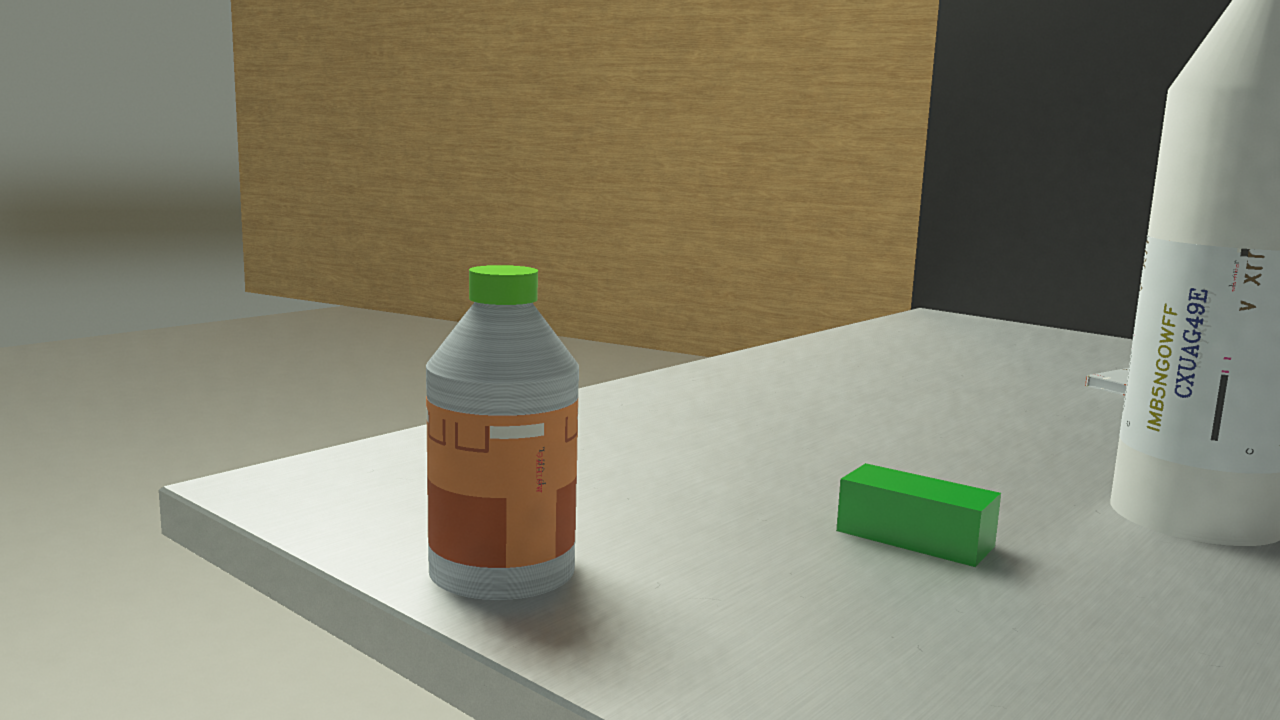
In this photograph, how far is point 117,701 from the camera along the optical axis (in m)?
1.79

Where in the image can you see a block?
(919, 513)

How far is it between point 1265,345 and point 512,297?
377mm

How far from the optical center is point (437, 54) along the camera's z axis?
500.4 cm

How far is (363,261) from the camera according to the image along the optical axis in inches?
214.61

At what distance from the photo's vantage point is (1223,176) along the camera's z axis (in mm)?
517

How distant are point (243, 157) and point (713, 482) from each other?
5681 millimetres

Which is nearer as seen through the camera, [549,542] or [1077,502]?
[549,542]

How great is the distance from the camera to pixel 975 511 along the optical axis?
1.650 ft

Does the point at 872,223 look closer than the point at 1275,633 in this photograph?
No

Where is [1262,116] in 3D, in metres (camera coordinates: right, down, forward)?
(0.301, -0.118, 0.503)

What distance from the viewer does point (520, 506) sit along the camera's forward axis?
0.45 meters

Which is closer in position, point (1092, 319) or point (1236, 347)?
point (1236, 347)

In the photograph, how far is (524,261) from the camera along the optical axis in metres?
4.99

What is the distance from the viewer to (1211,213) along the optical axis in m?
0.52

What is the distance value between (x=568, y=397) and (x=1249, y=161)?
1.155 feet

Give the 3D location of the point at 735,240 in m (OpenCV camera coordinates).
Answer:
(0.410, -0.513, 4.472)

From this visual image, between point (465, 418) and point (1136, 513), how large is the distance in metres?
0.38
